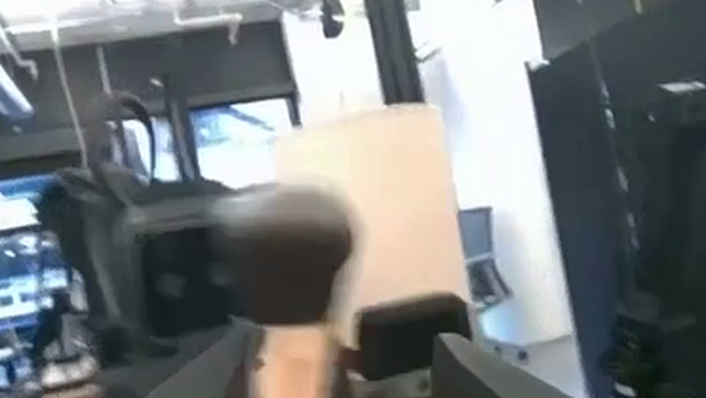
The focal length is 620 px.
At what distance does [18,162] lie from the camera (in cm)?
411.7

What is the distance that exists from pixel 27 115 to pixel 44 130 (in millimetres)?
150

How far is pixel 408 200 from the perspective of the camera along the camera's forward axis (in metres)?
0.522

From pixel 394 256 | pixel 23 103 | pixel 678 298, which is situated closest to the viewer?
pixel 394 256

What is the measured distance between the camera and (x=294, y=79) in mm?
4608

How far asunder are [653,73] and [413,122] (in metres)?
2.288

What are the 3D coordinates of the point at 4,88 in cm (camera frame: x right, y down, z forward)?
(-223.7, -71.4, 381.3)

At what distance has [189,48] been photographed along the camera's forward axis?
4.533 meters

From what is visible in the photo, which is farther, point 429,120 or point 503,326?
point 503,326

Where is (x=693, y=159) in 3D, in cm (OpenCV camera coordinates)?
(38.3, -4.3, 74.6)

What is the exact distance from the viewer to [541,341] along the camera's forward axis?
417.3cm

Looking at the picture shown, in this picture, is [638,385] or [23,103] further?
[23,103]

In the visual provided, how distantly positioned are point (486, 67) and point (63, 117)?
2912 millimetres

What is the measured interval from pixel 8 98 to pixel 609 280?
376.8 centimetres

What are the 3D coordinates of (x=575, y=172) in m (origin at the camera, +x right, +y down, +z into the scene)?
(1.021, -0.115, 3.001)

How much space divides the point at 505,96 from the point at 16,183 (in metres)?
3.339

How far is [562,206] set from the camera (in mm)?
3137

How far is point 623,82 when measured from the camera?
104.45 inches

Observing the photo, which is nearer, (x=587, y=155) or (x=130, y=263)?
(x=130, y=263)

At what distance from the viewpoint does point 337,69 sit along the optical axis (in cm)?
451.3

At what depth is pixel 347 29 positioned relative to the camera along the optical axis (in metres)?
4.489

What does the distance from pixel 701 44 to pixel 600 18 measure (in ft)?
6.549

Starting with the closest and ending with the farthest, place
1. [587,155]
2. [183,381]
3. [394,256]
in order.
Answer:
[183,381]
[394,256]
[587,155]
